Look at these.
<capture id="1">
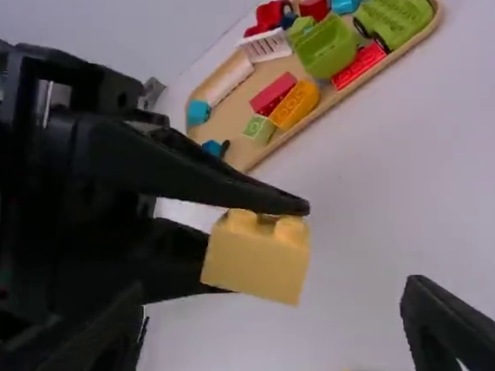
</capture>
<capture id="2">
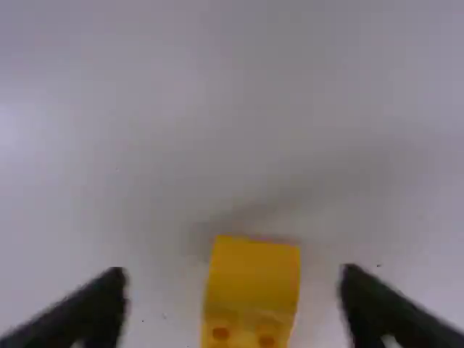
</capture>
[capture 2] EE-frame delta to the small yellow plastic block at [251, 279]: Right: 0.005 m, then up: 0.003 m, then back: 0.002 m.
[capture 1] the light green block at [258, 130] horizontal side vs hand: Left.
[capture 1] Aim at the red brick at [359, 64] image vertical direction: Up.
